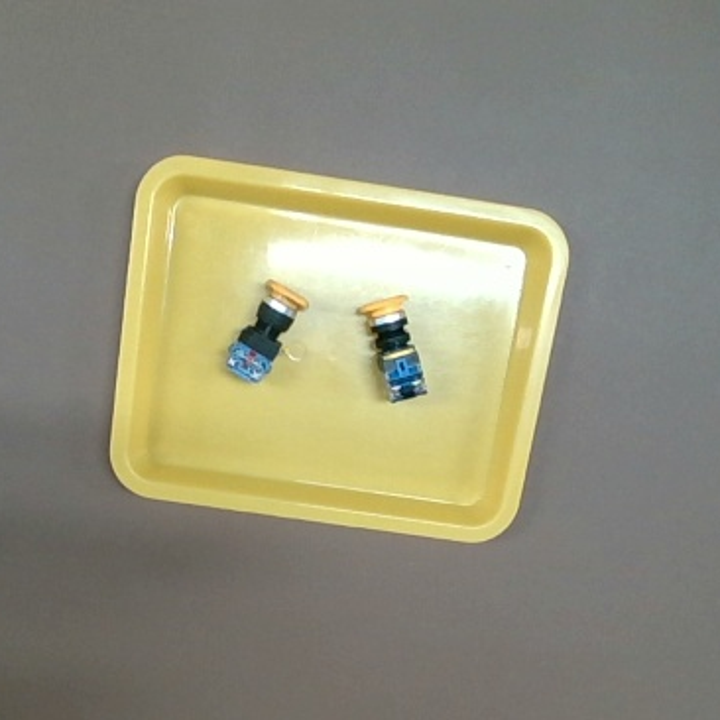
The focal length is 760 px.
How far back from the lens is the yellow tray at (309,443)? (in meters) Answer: Around 0.636m.
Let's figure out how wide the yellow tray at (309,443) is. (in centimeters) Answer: Around 33.4cm across.
